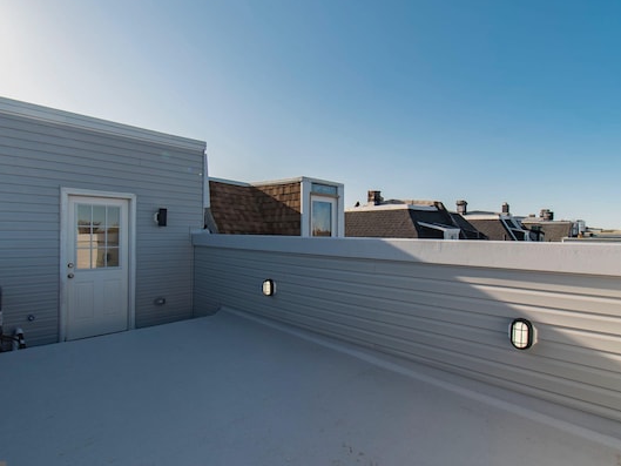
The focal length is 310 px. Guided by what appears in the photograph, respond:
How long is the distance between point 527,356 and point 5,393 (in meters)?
4.05

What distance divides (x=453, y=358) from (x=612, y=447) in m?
1.02

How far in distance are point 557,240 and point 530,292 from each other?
74.1 ft

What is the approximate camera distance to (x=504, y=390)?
2448 millimetres

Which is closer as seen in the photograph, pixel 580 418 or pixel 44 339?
pixel 580 418

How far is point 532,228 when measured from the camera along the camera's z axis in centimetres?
2044

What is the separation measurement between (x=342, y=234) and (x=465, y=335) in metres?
5.93

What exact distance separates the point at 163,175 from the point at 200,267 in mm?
1737

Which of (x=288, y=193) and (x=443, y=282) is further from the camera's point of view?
(x=288, y=193)

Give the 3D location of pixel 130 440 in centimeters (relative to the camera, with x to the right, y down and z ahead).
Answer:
(-110, 126, 185)

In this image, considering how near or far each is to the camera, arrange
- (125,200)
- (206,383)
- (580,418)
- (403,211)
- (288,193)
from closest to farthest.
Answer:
1. (580,418)
2. (206,383)
3. (125,200)
4. (288,193)
5. (403,211)

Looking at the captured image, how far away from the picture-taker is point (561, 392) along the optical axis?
87.5 inches

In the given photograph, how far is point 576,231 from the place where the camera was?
69.9 feet

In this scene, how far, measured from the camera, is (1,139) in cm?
396

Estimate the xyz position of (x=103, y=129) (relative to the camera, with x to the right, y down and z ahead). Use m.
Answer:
(-3.18, -1.58, 4.73)

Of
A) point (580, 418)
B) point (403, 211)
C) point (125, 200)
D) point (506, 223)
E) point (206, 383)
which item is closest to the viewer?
point (580, 418)

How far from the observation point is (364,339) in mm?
3324

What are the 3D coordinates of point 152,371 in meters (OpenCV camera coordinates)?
(-1.51, 1.31, 2.90)

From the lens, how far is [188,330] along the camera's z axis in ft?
13.7

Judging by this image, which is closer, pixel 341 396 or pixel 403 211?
pixel 341 396

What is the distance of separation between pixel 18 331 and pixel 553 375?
5.81 m

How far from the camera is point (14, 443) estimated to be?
1.80 meters

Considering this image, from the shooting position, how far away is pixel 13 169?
4030 millimetres
